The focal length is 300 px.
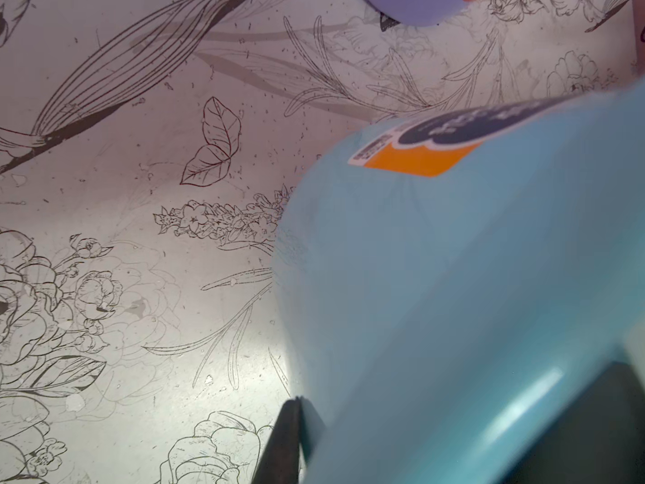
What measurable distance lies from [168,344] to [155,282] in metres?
0.045

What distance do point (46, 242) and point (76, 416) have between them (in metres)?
0.114

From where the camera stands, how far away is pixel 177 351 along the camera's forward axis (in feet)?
0.753

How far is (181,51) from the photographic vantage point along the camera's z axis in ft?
0.727

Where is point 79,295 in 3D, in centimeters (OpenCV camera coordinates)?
(-16.6, 3.4, 20.6)

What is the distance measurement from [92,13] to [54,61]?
0.039 meters

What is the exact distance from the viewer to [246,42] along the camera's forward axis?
23.7 centimetres

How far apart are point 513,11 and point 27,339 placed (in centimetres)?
51.7

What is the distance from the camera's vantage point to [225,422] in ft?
0.803

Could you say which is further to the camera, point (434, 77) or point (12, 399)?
point (434, 77)

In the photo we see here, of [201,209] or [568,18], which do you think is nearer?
[201,209]

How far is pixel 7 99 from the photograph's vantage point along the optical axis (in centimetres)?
18.8

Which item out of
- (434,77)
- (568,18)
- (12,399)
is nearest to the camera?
(12,399)

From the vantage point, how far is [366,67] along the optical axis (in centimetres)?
27.5

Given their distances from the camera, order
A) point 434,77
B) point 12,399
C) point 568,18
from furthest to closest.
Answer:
1. point 568,18
2. point 434,77
3. point 12,399

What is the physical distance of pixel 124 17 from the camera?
0.208m

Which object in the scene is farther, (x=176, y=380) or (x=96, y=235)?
(x=176, y=380)

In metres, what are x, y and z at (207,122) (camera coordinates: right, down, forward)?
(-0.087, -0.084, 0.230)

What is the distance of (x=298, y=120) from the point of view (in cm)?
25.5

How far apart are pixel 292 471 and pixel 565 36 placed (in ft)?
1.654

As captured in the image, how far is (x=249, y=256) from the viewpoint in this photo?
245mm

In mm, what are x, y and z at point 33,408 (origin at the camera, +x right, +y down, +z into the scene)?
(-193, 104, 199)

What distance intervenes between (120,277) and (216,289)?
0.213 ft
